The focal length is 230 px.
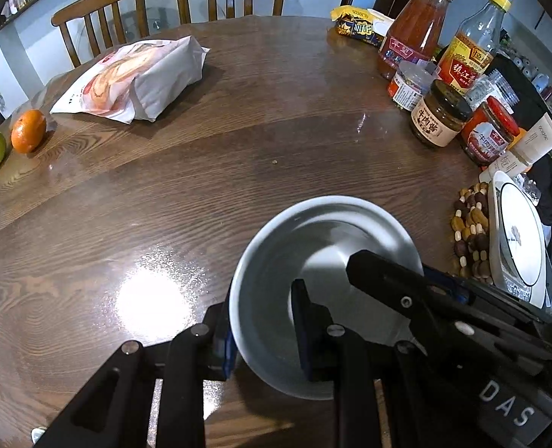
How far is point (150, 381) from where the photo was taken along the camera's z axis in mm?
62

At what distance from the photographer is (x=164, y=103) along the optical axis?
0.185 m

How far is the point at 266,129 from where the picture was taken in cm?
20.4

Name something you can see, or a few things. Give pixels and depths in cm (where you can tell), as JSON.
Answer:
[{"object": "beaded trivet", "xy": [471, 226], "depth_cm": 17.2}, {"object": "round wooden bench", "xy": [232, 162], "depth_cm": 18.7}, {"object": "pale grey bowl", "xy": [319, 245], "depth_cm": 11.4}, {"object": "red sauce bottle", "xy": [412, 28]}, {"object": "orange", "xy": [28, 130]}, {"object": "vinegar bottle", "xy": [471, 44]}]

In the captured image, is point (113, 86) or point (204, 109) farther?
point (204, 109)

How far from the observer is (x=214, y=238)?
16.2 centimetres

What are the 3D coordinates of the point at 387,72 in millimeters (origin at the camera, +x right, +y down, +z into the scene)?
(165, -223, 261)

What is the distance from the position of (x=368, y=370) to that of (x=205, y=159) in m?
0.184

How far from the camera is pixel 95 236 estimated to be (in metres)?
0.150

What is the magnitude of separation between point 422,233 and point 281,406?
18.5 centimetres

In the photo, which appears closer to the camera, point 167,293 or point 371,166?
point 167,293

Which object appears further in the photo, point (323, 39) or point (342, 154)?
point (323, 39)

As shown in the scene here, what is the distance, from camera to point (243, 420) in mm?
116

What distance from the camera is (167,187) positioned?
0.173m

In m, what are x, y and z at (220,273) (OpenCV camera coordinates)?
(-0.038, 0.034, 0.154)

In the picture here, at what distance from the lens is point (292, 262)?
11.4 centimetres

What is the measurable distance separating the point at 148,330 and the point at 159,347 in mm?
81

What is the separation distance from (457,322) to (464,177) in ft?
0.909
